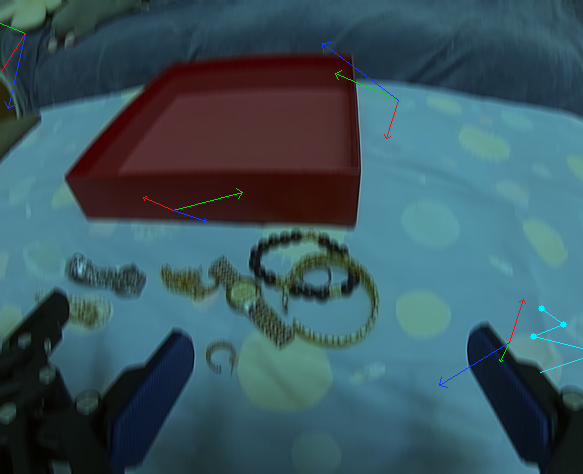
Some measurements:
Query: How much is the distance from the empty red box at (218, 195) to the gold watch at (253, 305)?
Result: 82 millimetres
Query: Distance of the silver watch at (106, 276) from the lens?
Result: 219 millimetres
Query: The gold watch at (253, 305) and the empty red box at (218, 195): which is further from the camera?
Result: the empty red box
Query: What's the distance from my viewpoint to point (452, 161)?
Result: 290 millimetres
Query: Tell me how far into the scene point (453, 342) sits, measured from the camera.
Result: 175 millimetres
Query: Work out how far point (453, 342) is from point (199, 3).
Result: 1271 millimetres
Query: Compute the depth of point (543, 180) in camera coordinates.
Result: 267 millimetres
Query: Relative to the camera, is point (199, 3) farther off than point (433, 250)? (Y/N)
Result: Y
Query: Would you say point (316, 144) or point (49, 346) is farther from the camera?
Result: point (316, 144)
